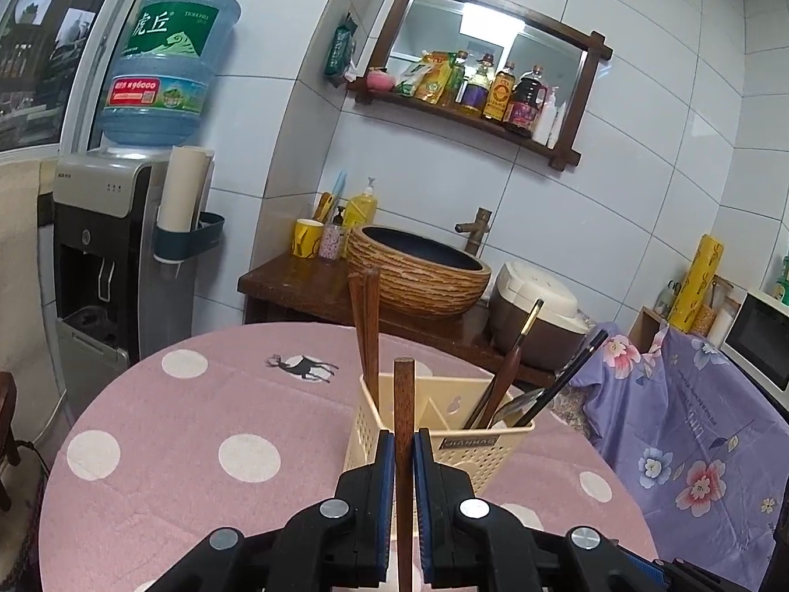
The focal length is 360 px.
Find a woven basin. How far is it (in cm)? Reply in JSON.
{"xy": [431, 279], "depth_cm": 76.9}
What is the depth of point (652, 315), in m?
1.100
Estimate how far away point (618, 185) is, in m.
0.992
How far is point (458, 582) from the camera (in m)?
0.065
